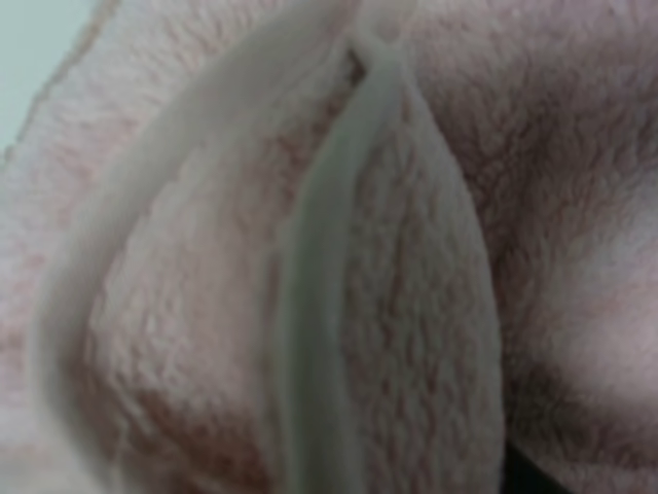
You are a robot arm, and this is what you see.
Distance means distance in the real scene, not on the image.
Query: What's the distance between the spot at pixel (246, 469) and the spot at pixel (517, 466)? Round it. Answer in a sentence.
Result: The Euclidean distance from the spot at pixel (246, 469) to the spot at pixel (517, 466) measures 4 cm.
Query: Estimate how far from the lens the spot at pixel (246, 469) is. Round it. Answer in a sentence.
Result: The z-distance from the camera to the spot at pixel (246, 469) is 8 cm.
Query: Depth reading at the spot at pixel (517, 466)? Round it. Answer in a sentence.
Result: The distance from the camera to the spot at pixel (517, 466) comes out to 8 cm.
